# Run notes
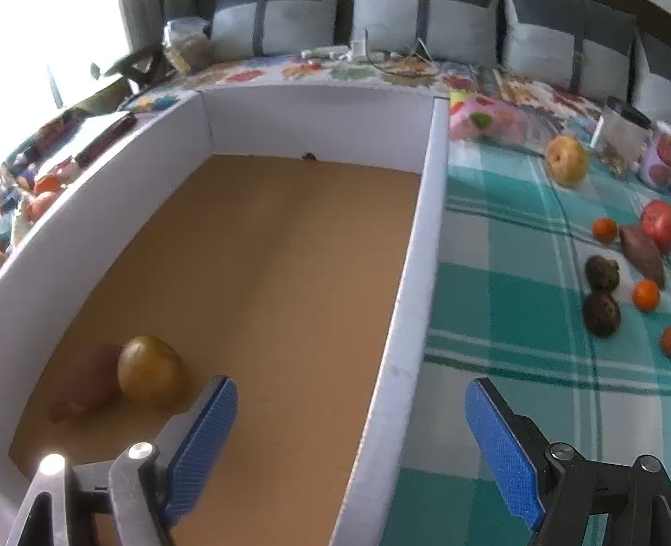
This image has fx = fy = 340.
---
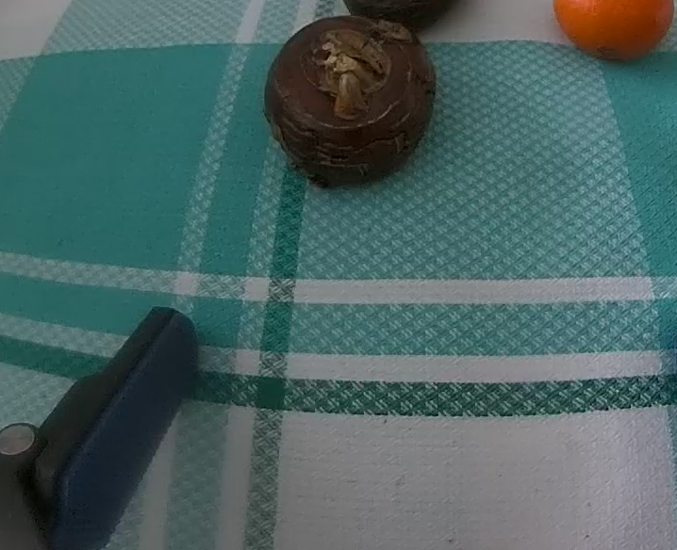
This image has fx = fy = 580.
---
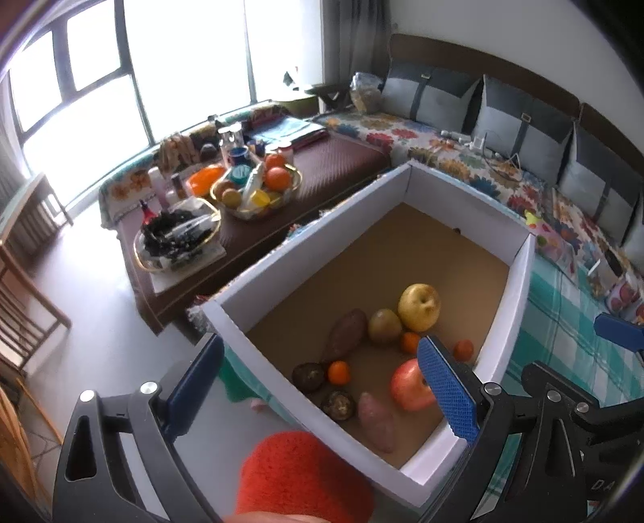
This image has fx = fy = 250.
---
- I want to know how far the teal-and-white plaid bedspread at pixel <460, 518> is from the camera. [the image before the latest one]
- ~10.0 cm
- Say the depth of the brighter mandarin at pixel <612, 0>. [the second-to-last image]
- ~12.1 cm
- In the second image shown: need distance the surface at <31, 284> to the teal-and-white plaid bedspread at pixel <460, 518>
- ~11.1 cm
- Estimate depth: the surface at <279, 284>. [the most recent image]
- ~34.5 cm
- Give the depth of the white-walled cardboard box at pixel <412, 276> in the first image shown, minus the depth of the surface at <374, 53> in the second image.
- 2.7 cm
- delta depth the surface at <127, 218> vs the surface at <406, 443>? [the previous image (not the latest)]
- ~3.0 cm
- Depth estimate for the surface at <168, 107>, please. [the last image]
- ~181.6 cm
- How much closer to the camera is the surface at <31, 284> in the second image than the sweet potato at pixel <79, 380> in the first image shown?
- 5.3 cm
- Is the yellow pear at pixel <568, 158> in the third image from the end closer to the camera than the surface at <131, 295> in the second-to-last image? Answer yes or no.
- no
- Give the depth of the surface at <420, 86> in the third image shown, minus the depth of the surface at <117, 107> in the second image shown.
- 88.5 cm
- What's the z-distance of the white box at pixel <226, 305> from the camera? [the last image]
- ~27.7 cm
